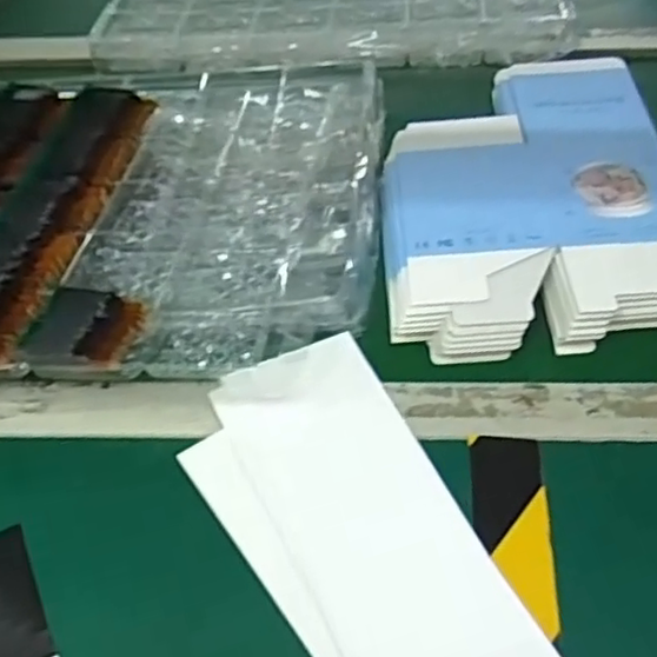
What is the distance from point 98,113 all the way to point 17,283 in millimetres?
192

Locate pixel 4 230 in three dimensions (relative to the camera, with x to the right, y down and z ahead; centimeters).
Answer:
(-20.8, -6.2, 53.2)

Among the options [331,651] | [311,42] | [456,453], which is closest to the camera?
[331,651]

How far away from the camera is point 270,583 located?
38.3cm

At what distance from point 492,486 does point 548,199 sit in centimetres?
23.9

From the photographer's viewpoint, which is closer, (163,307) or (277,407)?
(277,407)

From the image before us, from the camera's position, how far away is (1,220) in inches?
21.35

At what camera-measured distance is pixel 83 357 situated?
1.482 feet

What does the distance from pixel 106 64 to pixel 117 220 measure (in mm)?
260

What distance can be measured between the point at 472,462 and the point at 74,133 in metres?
0.403

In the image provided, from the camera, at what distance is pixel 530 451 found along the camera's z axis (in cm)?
41.9

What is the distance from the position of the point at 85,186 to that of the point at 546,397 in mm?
355

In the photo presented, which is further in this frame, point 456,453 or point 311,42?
point 311,42

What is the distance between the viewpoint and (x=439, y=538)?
38.6 cm

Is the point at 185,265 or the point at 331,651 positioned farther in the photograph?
the point at 185,265

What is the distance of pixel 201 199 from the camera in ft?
1.914

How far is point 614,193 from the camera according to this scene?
21.30 inches

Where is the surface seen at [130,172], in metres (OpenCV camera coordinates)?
(-0.145, -0.115, 0.601)

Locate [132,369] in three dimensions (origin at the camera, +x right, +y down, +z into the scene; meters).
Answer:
(-0.112, 0.025, 0.464)

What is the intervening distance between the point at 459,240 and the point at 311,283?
107 millimetres

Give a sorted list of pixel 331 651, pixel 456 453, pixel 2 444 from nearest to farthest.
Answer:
pixel 331 651 → pixel 456 453 → pixel 2 444

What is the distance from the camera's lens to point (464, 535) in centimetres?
38.3

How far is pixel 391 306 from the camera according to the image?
50.8 centimetres
